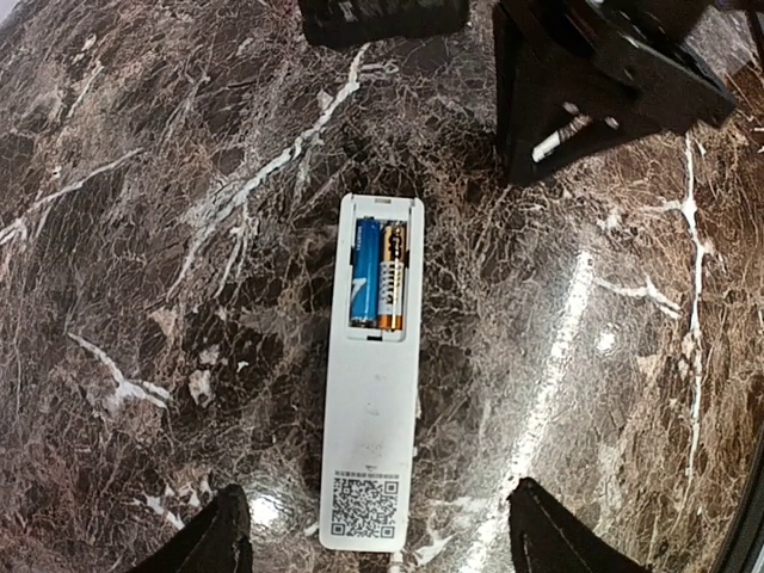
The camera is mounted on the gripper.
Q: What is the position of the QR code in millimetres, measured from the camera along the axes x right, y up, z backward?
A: -3, -84, -146
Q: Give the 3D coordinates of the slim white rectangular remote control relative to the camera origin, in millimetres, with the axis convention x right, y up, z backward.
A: 0, -51, -152
